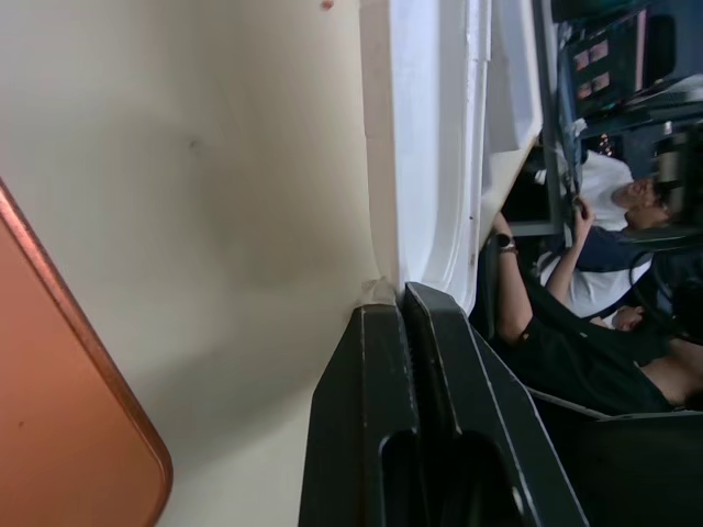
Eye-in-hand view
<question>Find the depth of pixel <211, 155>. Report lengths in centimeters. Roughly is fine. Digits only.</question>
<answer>13</answer>
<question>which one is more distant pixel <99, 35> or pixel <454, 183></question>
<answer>pixel <454, 183></answer>
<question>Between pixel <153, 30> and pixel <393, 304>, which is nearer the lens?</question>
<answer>pixel <393, 304></answer>
